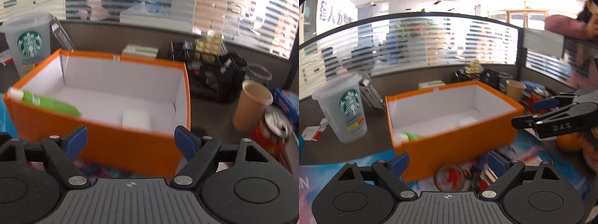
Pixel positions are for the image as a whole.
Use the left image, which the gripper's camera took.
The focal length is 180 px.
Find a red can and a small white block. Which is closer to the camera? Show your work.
Red can: pixel (272, 133), depth ~ 18.5 cm
Small white block: pixel (137, 120), depth ~ 33.3 cm
Depths: 18.5 < 33.3
Answer: red can
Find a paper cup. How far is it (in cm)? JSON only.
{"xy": [250, 105], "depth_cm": 29.4}
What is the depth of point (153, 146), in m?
0.21
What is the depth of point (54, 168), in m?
0.06
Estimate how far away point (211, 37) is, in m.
0.44
